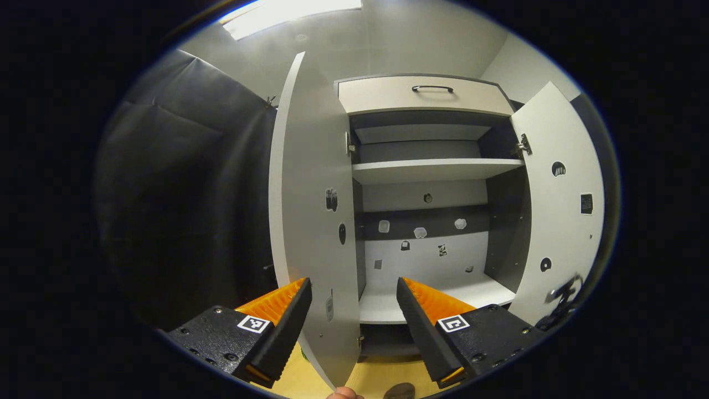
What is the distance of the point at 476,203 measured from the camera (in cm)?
59.2

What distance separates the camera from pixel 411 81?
0.42m

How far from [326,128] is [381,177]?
311 millimetres

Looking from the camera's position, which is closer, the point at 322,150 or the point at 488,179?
the point at 322,150

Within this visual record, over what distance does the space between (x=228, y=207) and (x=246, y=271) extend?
0.35 meters

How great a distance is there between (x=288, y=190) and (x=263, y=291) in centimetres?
88.8

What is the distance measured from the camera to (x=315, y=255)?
194 millimetres

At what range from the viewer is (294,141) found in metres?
0.16

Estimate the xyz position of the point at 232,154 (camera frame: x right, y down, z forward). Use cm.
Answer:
(-56.6, -24.6, 65.1)

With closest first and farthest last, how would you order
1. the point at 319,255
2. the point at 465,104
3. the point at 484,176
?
1. the point at 319,255
2. the point at 465,104
3. the point at 484,176

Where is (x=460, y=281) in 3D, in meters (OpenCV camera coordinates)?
(0.431, 0.372, 0.564)

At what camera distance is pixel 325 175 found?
9.74 inches

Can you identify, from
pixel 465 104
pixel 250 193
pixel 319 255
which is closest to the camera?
pixel 319 255

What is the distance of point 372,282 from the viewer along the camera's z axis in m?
0.68

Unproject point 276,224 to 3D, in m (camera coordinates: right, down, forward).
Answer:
(-0.066, 0.022, 0.139)

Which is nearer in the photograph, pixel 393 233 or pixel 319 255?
pixel 319 255

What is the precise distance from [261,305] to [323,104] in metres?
0.31

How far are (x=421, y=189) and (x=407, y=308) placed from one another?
1.949ft

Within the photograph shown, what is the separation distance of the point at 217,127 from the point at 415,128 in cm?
82.0

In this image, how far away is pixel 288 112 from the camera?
0.15 m

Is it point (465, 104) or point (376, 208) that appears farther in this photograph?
point (376, 208)

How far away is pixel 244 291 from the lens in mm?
611

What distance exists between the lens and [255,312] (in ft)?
0.26
